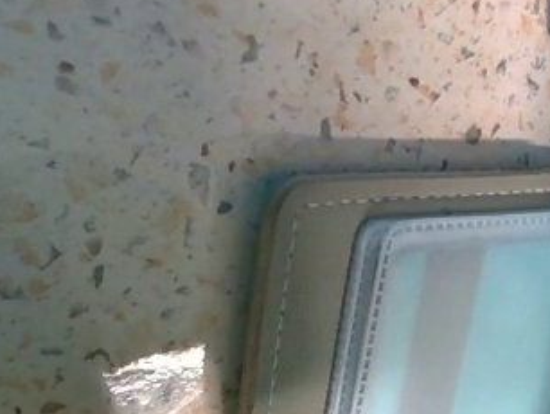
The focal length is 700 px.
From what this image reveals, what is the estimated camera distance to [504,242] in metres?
0.12

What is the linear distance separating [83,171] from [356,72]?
0.04 meters

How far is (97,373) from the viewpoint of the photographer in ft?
0.31

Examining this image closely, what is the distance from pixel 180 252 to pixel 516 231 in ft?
0.19

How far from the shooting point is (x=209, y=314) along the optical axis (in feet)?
0.33

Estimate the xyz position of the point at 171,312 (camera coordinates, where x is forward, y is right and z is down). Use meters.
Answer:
(0.096, -0.014, 0.014)

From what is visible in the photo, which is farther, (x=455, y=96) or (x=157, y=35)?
(x=455, y=96)

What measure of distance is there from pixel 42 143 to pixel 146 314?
0.089ft

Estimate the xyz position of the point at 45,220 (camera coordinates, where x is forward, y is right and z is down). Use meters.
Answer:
(0.084, -0.027, 0.002)

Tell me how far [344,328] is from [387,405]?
1.7cm

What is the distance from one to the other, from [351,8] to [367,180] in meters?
0.03

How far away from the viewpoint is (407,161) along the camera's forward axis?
0.368 feet

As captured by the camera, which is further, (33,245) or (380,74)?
(380,74)

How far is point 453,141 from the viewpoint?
0.381ft

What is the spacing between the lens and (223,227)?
9.7 centimetres

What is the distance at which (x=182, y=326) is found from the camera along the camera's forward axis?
0.10 m

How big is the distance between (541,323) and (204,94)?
0.253 ft

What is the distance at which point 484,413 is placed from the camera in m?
0.12

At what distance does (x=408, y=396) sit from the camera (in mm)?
113

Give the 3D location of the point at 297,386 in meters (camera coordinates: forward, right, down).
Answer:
(0.105, 0.003, 0.027)

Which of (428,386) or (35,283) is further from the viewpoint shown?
(428,386)
